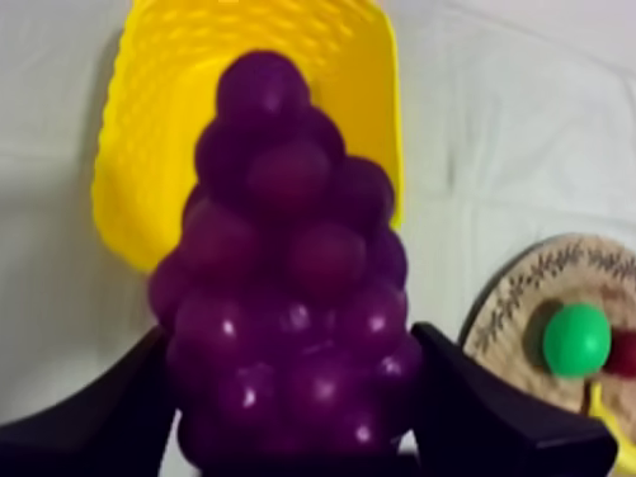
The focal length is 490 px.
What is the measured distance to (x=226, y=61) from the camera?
16.49 inches

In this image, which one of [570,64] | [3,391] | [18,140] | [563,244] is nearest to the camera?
[3,391]

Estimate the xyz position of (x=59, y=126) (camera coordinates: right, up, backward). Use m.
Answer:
(-0.229, 0.102, -0.386)

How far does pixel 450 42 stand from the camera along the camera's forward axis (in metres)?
0.475

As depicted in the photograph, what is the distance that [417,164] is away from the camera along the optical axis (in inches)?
17.33

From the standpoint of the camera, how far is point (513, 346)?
42.0 cm

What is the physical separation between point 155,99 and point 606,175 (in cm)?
47.3

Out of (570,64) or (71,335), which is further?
(570,64)

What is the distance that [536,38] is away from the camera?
0.501 meters

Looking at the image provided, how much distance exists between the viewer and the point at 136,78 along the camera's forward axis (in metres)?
0.323

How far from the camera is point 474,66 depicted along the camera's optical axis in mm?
474

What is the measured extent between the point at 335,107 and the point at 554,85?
0.276m

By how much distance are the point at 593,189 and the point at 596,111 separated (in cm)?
10.2

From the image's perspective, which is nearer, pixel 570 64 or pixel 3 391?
pixel 3 391

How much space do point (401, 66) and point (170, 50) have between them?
0.221 m

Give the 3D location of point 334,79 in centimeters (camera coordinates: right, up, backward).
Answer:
(1.5, 13.7, -40.7)

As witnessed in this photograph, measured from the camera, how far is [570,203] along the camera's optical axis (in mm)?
467

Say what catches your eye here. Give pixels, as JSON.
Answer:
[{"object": "grapes", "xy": [286, 254]}]
